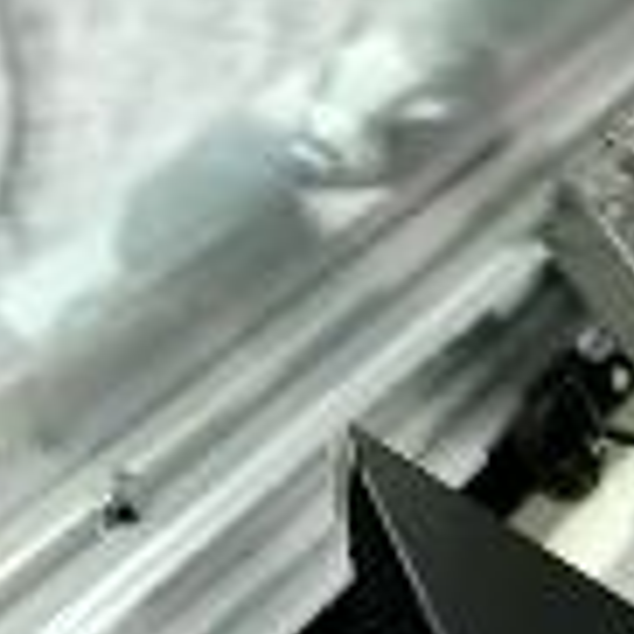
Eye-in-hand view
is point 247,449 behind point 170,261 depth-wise yep
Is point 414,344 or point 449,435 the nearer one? Closer: point 414,344
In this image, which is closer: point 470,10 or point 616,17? Point 470,10, I think.
